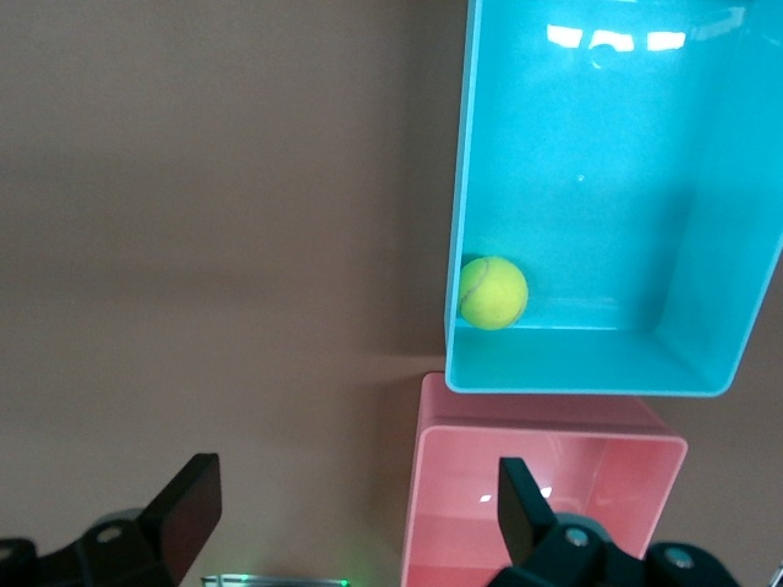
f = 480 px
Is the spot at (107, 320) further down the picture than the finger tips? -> No.
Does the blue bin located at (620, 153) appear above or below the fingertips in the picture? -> Above.
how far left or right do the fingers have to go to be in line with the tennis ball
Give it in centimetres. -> Right 9.7 cm.
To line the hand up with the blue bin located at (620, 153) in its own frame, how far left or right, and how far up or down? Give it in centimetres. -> Right 21.0 cm and up 15.4 cm.
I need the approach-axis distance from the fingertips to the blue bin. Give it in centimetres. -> 26.2 cm.
